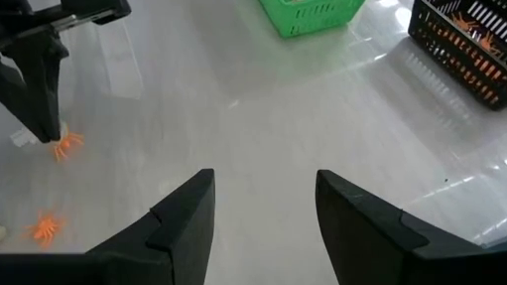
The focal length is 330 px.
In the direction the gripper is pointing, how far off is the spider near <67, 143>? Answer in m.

Approximately 0.177 metres.

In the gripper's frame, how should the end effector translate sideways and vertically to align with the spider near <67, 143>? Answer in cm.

The gripper should go 17.0 centimetres left and 5.6 centimetres down.

